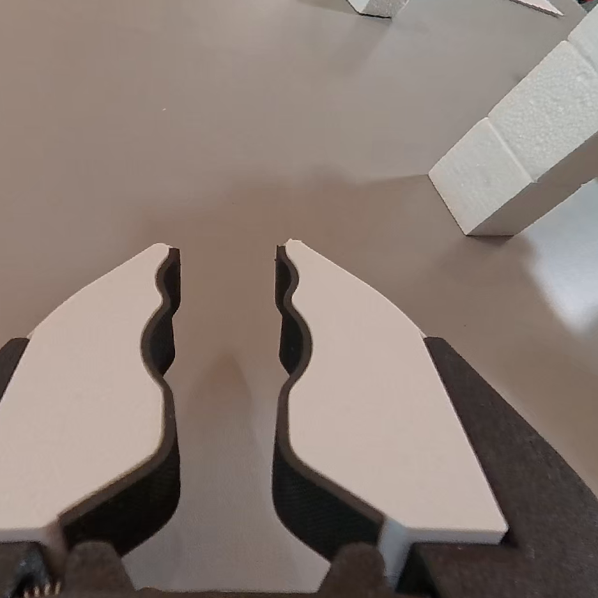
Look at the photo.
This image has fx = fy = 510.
From the camera's viewpoint, the closer of the surface at x=103, y=398 and the surface at x=542, y=130 is the surface at x=103, y=398.
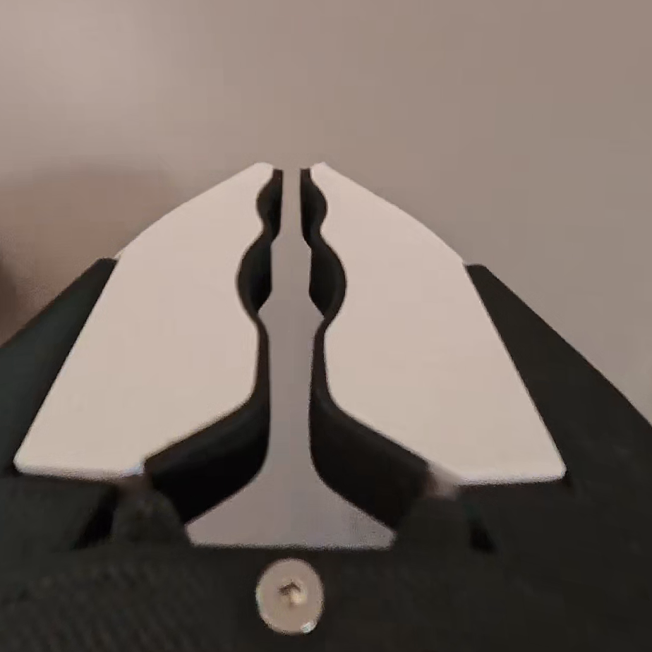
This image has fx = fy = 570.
From the camera's viewpoint, the closer of the surface at x=209, y=497 and the surface at x=408, y=50 is the surface at x=209, y=497.
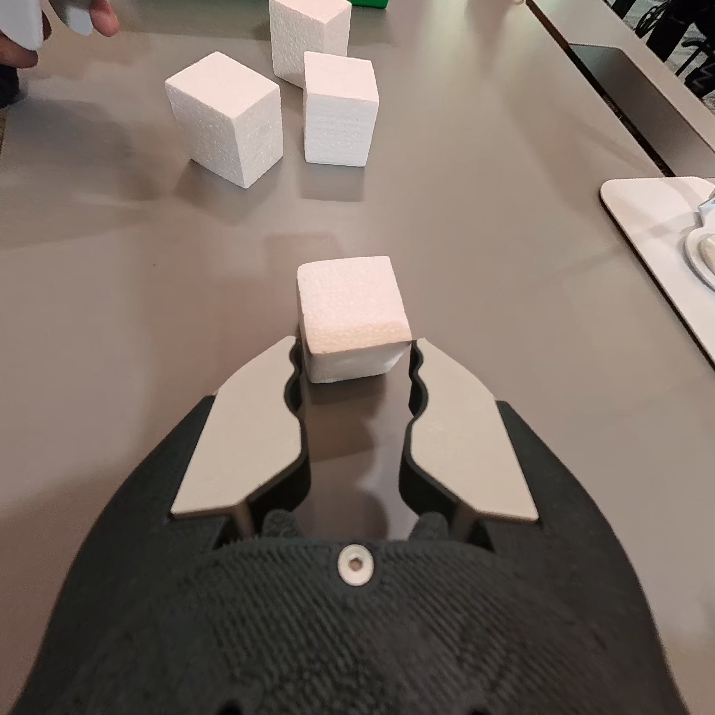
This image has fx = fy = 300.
From the camera's viewpoint, the closer of the surface at x=514, y=147 and the surface at x=543, y=13 is the surface at x=514, y=147.
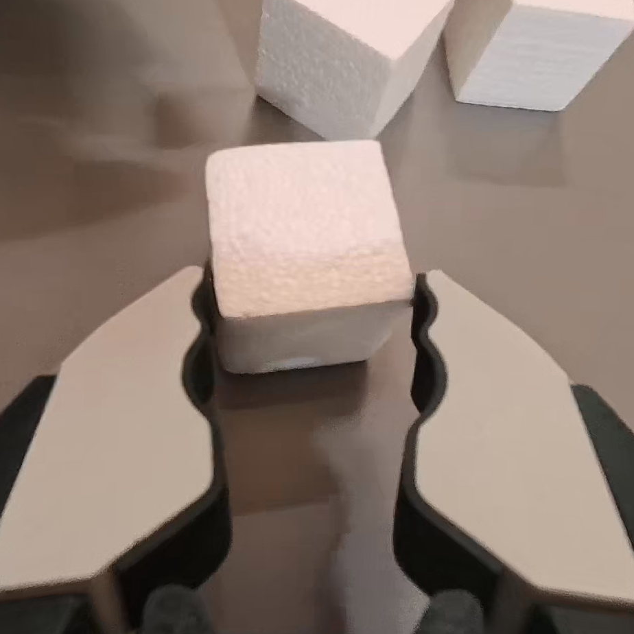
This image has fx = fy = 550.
From the camera's viewpoint, the closer of the surface at x=307, y=253 and the surface at x=18, y=488 is the surface at x=18, y=488.
